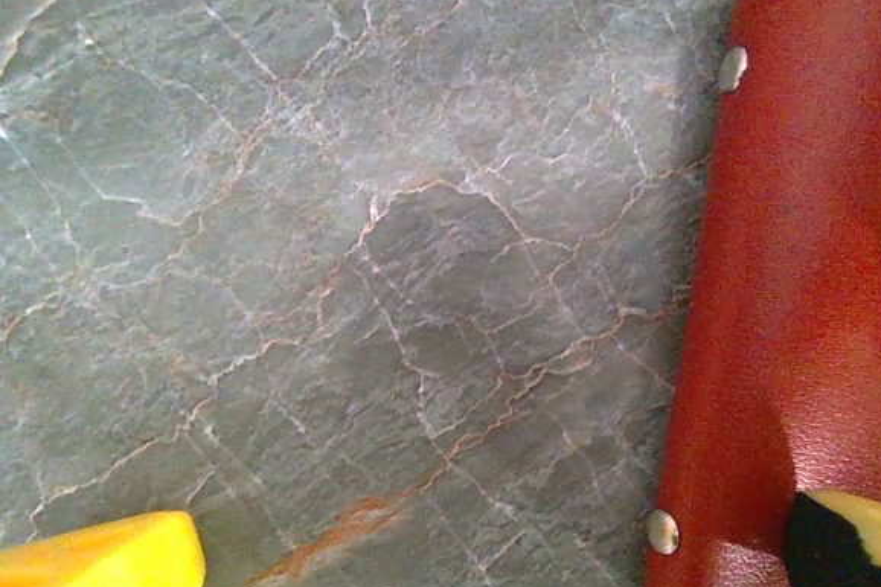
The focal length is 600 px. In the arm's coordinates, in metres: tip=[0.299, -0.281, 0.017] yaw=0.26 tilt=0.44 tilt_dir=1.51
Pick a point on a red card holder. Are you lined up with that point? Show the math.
Red card holder: at (828, 366)
Spot straight below the gripper: (482, 509)
Gap right in the picture ≈ 0.051 m
Gap up in the picture ≈ 0.025 m
Picture right, in the arm's axes = (cos(yaw), sin(yaw)) = (cos(0.26), sin(0.26)) = (0.966, 0.257)
Picture up, in the arm's axes = (-sin(yaw), cos(yaw)) = (-0.257, 0.966)
Move = gap right × picture right + gap up × picture up = 0.051 × (0.966, 0.257) + 0.025 × (-0.257, 0.966) = (0.043, 0.037) m
Target = tip + move = (0.299, -0.281) + (0.043, 0.037) = (0.342, -0.244) m
Distance to move = √(0.043² + 0.037²) = 0.057 m
Lined up (within 0.02 m)? 0.057 ≥ 0.02, so no
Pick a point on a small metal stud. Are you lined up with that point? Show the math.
Small metal stud: at (662, 526)
Spot straight below the gripper: (482, 509)
Gap right in the picture ≈ 0.029 m
Gap up in the picture ≈ -0.001 m
Picture right, in the arm's axes = (cos(yaw), sin(yaw)) = (cos(0.26), sin(0.26)) = (0.966, 0.257)
Picture up, in the arm's axes = (-sin(yaw), cos(yaw)) = (-0.257, 0.966)
Move = gap right × picture right + gap up × picture up = 0.029 × (0.966, 0.257) + (-0.001) × (-0.257, 0.966) = (0.028, 0.006) m
Target = tip + move = (0.299, -0.281) + (0.028, 0.006) = (0.327, -0.275) m
Distance to move = √(0.028² + 0.006²) = 0.029 m
Lined up (within 0.02 m)? 0.029 ≥ 0.02, so no
